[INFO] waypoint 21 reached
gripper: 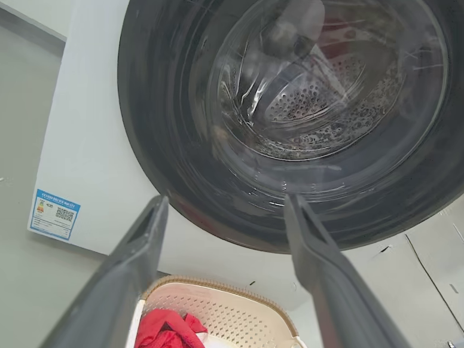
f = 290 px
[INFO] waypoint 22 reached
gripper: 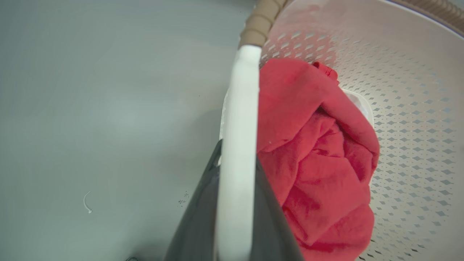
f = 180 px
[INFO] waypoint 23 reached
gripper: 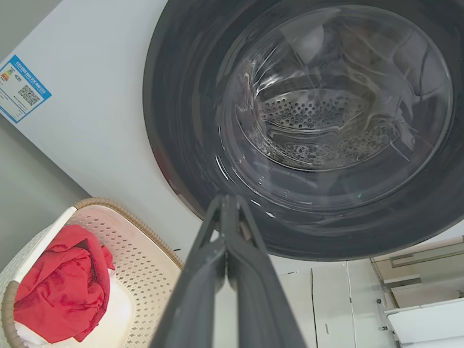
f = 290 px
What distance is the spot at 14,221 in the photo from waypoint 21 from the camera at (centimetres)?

Roughly 52.9cm from the viewpoint.

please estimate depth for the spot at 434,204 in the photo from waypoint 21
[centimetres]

Depth: 42.7cm.

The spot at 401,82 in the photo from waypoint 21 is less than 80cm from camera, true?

yep

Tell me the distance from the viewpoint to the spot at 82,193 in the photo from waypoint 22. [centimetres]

29.6cm from the camera.

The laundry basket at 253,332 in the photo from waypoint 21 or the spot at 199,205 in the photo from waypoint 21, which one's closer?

The nearer one is the spot at 199,205 in the photo from waypoint 21.

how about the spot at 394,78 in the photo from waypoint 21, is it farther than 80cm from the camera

nope

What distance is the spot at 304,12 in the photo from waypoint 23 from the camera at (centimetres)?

Close to 32.4cm.

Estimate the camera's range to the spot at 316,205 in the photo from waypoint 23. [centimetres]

Approximately 49.4cm.

